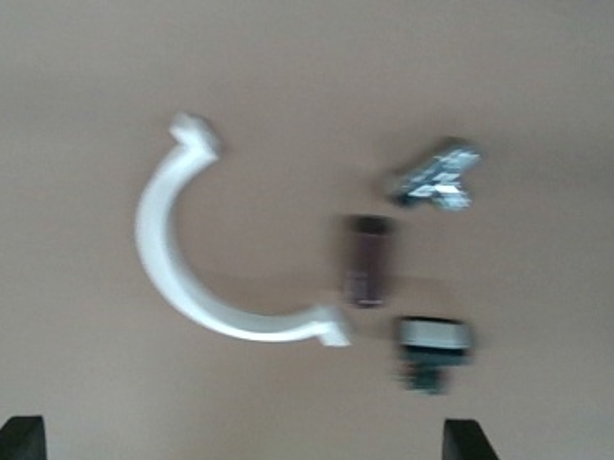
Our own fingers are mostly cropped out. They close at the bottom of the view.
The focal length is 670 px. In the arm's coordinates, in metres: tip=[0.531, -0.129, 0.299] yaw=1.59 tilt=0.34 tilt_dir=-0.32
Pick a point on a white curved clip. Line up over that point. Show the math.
White curved clip: at (198, 146)
Where the gripper would land: (324, 111)
Gap right in the image ~ -0.081 m
Gap up in the image ~ -0.019 m
Image right, in the arm's axes = (cos(yaw), sin(yaw)) = (cos(1.59), sin(1.59)) = (-0.019, 1.000)
Image up, in the arm's axes = (-sin(yaw), cos(yaw)) = (-1.000, -0.019)
Move = gap right * image right + gap up * image up = -0.081 * (-0.019, 1.000) + (-0.019) * (-1.000, -0.019) = (0.021, -0.081) m
New position = tip + move = (0.531, -0.129) + (0.021, -0.081) = (0.552, -0.210) m
Distance to move = sqrt(0.021**2 + (-0.081)**2) = 0.084 m
Lined up before moving (within 0.02 m)? 0.084 >= 0.02, so no
